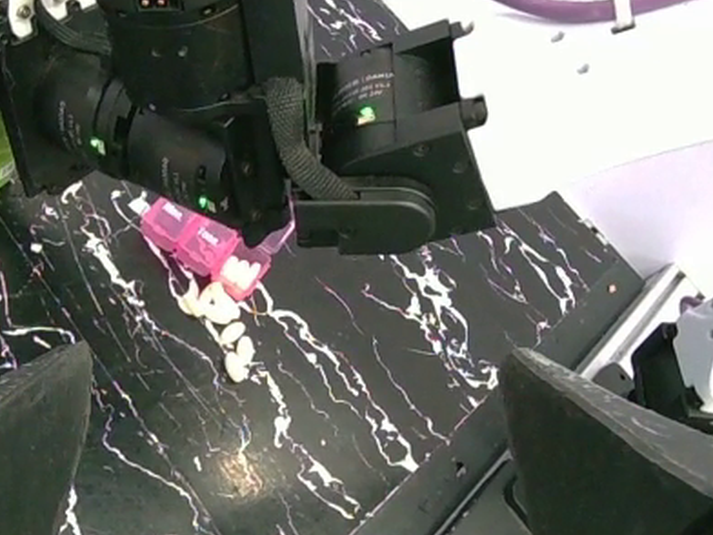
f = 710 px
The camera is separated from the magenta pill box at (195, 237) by 46.2 cm.
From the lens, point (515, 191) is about 28.0 cm away.
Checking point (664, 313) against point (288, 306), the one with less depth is point (288, 306).
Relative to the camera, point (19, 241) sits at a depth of 42.0 cm.
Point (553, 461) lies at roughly 12.2 cm from the camera.
